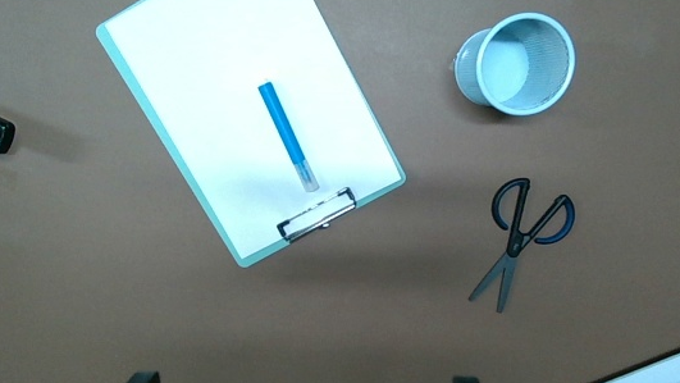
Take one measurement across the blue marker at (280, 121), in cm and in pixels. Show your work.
Actual size: about 12.7 cm
Endpoints: (263, 84), (312, 189)
Size in pixels = sqrt((312 - 263)^2 + (189 - 84)^2) = 116 px
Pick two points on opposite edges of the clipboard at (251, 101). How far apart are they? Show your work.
Actual size: about 22.0 cm
Endpoints: (167, 149), (339, 51)
Size in pixels = sqrt((339 - 167)^2 + (149 - 51)^2) = 198 px
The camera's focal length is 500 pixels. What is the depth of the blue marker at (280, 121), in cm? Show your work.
Distance = focal length * actual size / size in pixels = 500 * 12.7 / 116 = 54.7 cm
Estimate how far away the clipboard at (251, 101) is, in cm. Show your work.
Distance = focal length * actual size / size in pixels = 500 * 22.0 / 198 = 55.6 cm
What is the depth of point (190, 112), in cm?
54.8
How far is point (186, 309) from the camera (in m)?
0.599
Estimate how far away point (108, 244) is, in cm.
58.1
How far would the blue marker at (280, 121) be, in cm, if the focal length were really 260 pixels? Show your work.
Distance = focal length * actual size / size in pixels = 260 * 12.7 / 116 = 28.5 cm
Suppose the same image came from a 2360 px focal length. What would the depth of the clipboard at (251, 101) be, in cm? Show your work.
Distance = focal length * actual size / size in pixels = 2360 * 22.0 / 198 = 262.2 cm
